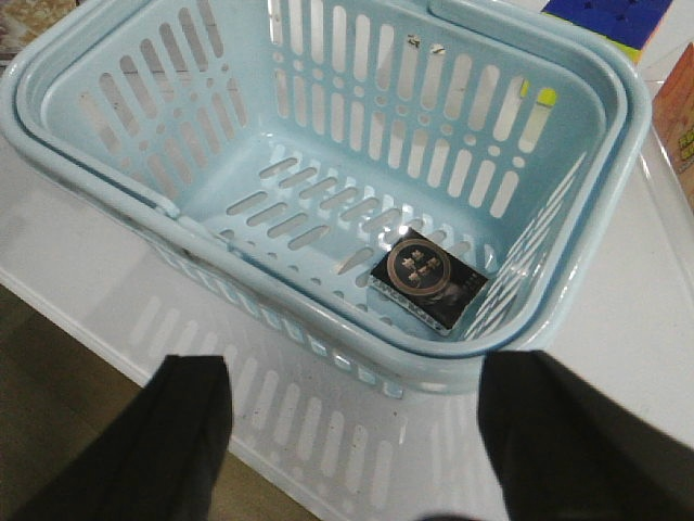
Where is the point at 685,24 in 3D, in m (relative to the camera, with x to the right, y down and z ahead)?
(0.371, -0.242, 0.582)

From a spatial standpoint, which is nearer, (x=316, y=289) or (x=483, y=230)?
(x=316, y=289)

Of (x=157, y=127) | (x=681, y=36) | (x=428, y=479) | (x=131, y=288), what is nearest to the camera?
(x=428, y=479)

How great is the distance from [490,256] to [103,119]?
12.05 inches

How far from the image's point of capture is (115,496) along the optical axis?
7.4 cm

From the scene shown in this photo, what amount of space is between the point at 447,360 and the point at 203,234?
4.83 inches

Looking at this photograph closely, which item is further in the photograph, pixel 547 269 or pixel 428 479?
pixel 428 479

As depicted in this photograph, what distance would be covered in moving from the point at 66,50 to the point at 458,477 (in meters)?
0.36

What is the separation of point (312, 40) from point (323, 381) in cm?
25.5

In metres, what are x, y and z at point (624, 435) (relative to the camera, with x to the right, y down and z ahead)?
(0.042, 0.028, 0.080)

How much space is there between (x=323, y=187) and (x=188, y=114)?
5.07 inches

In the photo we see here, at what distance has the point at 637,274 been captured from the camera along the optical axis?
0.44 metres

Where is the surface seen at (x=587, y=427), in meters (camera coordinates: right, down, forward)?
(0.039, 0.029, 0.086)

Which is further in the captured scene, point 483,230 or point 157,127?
point 483,230

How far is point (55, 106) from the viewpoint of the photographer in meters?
0.30

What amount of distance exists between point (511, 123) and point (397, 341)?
0.678 feet

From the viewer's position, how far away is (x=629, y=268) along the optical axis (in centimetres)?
43.9

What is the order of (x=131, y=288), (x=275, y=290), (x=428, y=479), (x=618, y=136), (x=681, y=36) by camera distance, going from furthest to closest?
(x=681, y=36) > (x=131, y=288) > (x=428, y=479) > (x=618, y=136) > (x=275, y=290)

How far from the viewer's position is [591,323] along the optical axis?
16.38 inches

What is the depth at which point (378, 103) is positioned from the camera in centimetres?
41.1

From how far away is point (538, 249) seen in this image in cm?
25.9

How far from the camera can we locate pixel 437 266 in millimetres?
404

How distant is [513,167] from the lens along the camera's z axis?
38.4 cm
